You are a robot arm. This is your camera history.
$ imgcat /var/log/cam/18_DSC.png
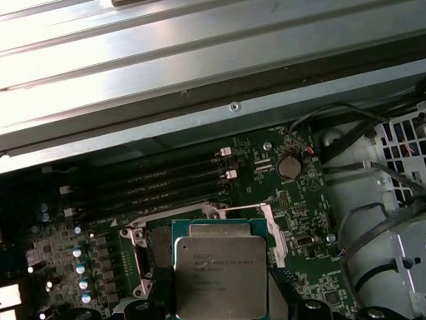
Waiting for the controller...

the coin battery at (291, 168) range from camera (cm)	30.1
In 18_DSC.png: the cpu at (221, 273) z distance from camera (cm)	15.2
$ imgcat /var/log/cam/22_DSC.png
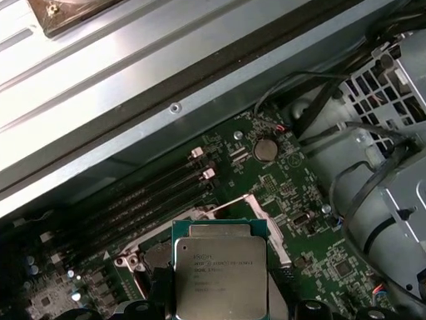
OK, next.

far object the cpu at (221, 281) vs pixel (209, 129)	pixel (209, 129)
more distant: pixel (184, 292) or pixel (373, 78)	pixel (373, 78)
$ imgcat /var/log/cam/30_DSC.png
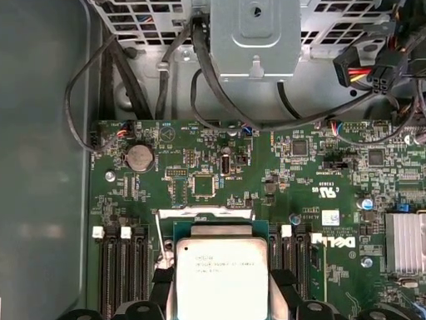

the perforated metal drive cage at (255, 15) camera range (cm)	17.8
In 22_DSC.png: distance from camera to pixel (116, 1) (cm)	31.6
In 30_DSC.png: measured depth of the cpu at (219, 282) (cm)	15.1
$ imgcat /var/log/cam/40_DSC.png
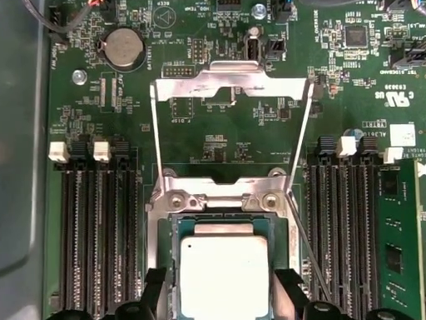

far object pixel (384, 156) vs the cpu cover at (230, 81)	pixel (384, 156)
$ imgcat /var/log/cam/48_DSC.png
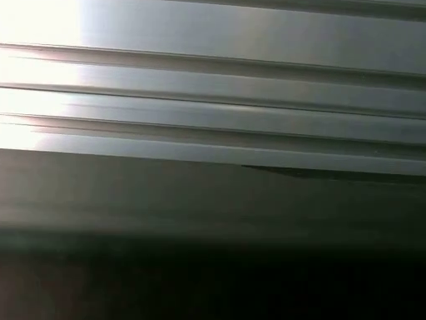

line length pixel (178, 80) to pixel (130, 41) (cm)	3.5
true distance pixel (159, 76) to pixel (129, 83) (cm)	1.9
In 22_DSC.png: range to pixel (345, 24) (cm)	15.3
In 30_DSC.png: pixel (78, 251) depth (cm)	23.9
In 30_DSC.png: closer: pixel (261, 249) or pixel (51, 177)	pixel (261, 249)
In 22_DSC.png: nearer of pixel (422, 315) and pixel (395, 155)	pixel (395, 155)
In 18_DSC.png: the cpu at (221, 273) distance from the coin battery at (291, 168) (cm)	16.9
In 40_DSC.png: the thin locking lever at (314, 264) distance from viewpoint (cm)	16.7
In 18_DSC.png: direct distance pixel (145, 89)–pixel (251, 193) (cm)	14.0
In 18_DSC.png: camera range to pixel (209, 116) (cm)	16.0
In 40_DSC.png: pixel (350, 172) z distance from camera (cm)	16.7
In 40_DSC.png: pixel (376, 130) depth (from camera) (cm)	17.4
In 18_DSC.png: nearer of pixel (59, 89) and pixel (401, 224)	pixel (401, 224)
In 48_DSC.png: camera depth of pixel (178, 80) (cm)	19.8
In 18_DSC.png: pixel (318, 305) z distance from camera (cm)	10.7
